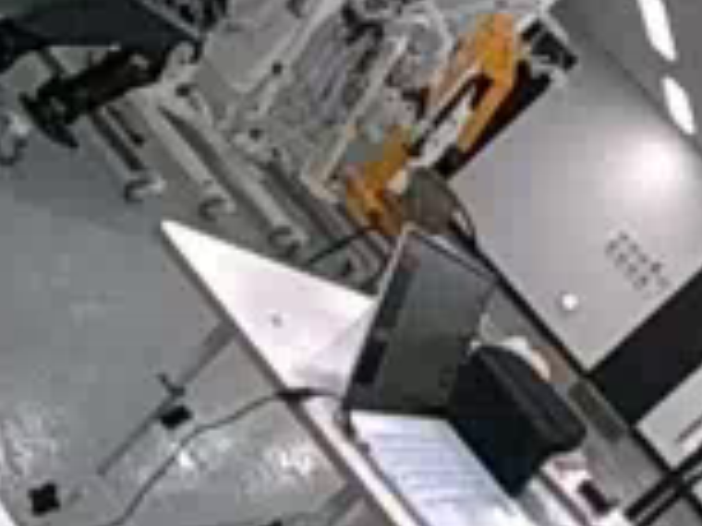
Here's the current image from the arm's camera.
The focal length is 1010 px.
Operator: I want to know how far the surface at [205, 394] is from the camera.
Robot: Its depth is about 296 cm.
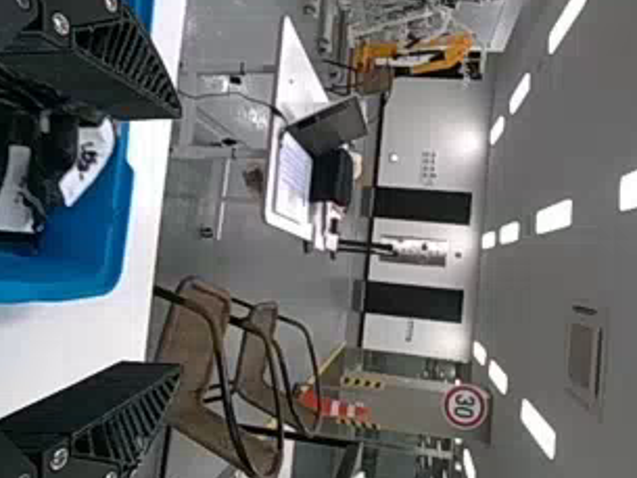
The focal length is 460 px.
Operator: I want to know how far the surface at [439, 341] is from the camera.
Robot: Its depth is about 902 cm.
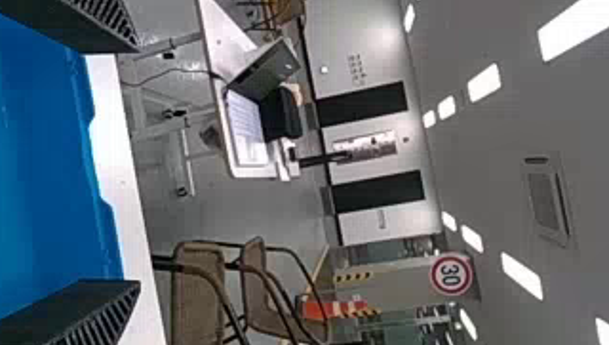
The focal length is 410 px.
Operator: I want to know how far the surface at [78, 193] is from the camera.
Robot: Its depth is about 38 cm.
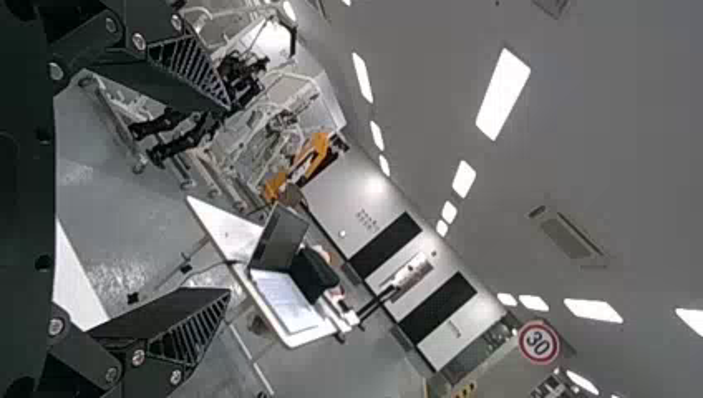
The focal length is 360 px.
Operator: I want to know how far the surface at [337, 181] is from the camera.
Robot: Its depth is about 844 cm.
